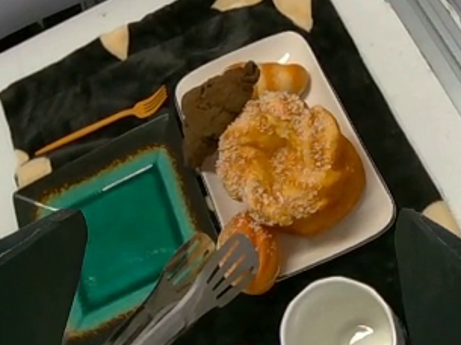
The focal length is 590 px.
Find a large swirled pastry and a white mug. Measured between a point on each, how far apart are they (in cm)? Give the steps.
Large swirled pastry: pixel (287, 164), depth ≈ 52.9 cm
White mug: pixel (342, 335), depth ≈ 45.8 cm
Offset across the image ≈ 13.7 cm
Depth offset = 52.9 - 45.8 = 7.1 cm
Distance = √(offset across the image² + depth offset²) = √(13.7² + 7.1²) = 15.4 cm
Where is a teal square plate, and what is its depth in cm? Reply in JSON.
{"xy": [139, 198], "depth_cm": 63.1}
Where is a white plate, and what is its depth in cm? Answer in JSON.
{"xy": [372, 214], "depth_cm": 54.1}
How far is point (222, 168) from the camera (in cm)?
53.0
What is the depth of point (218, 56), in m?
0.68
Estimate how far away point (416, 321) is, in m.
0.13
